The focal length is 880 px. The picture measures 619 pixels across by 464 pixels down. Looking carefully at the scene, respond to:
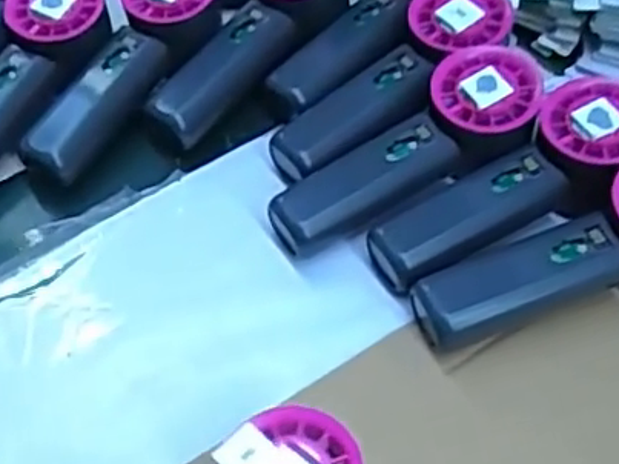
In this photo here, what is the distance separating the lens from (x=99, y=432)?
1.330ft

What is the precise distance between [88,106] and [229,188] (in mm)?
92

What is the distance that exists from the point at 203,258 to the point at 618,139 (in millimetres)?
219

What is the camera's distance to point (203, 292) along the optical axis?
0.45 meters

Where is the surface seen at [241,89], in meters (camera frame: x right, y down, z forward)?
(-0.039, -0.082, 0.511)

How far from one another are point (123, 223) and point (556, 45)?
0.29 metres

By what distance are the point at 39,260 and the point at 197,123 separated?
11.7 centimetres

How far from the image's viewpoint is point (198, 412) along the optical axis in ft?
1.34

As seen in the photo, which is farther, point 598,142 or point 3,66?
point 3,66

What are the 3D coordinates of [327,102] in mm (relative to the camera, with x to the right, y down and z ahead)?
(10, -72, 495)

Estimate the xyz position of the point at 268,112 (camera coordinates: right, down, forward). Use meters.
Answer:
(-0.024, -0.069, 0.512)

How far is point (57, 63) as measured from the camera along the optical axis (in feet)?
1.65

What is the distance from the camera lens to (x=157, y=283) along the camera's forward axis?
1.496ft

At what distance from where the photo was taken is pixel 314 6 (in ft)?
1.71

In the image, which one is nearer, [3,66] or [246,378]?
[246,378]

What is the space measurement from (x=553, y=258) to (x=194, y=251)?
18.2cm

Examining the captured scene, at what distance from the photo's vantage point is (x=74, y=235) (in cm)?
47.4

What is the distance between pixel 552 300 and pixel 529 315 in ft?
0.04

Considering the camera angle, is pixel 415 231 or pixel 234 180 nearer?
pixel 415 231

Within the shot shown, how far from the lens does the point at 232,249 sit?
467 millimetres

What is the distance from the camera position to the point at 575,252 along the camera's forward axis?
16.81 inches
